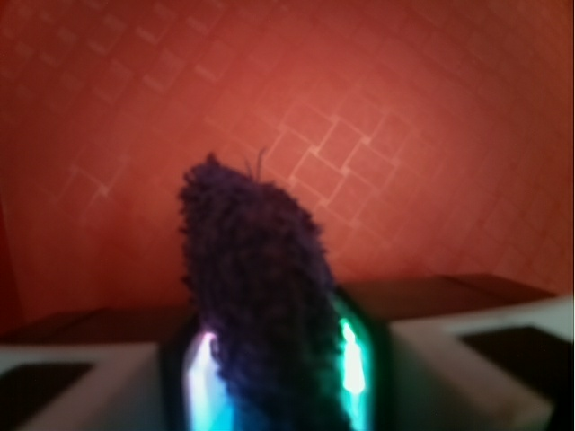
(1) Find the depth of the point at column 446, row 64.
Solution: ~3.4 inches.
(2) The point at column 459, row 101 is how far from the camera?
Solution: ~3.4 inches.
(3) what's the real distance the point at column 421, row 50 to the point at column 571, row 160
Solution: ~2.5 inches.
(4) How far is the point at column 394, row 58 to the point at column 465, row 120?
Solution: ~1.1 inches.
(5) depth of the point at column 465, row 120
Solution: ~3.4 inches.
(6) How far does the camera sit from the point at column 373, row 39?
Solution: ~3.4 inches.
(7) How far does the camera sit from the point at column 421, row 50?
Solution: ~3.4 inches.
